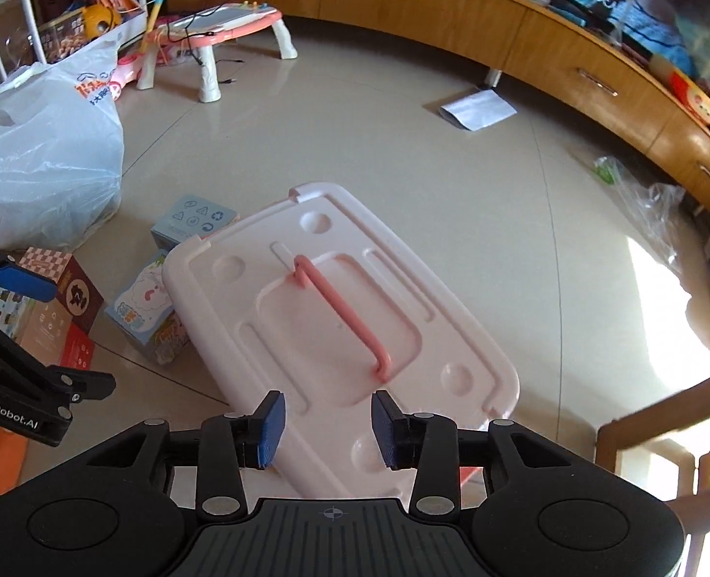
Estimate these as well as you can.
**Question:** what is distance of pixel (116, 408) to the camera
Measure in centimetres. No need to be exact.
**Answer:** about 35 centimetres

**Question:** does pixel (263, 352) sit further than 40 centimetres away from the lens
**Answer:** no

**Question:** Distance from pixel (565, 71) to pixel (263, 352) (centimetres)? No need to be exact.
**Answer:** about 102 centimetres

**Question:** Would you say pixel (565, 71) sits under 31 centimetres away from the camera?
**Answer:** no

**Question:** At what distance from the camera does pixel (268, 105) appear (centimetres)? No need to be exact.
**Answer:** about 70 centimetres

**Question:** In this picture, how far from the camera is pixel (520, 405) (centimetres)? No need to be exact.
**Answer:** about 44 centimetres

